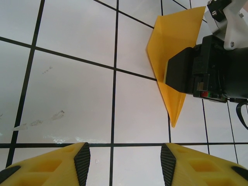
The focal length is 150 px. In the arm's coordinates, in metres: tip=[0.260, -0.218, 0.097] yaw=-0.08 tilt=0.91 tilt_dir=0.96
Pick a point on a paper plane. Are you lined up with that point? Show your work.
Paper plane: pixel (170, 50)
Where the gripper would land if lowered straight down: (80, 144)
Offset right in the picture: about 0.135 m
Offset up in the picture: about 0.150 m
Picture right, in the arm's axes = (cos(yaw), sin(yaw)) = (cos(-0.08), sin(-0.08)) = (0.997, -0.080)
Picture up, in the arm's axes = (-sin(yaw), cos(yaw)) = (0.080, 0.997)
Move = offset right * picture right + offset up * picture up = 0.135 * (0.997, -0.080) + 0.150 * (0.080, 0.997) = (0.147, 0.139) m
New position = tip + move = (0.260, -0.218) + (0.147, 0.139) = (0.407, -0.079) m
Distance to move = sqrt(0.147^2 + 0.139^2) = 0.202 m
Lined up (within 0.02 m)? 0.202 >= 0.02, so no
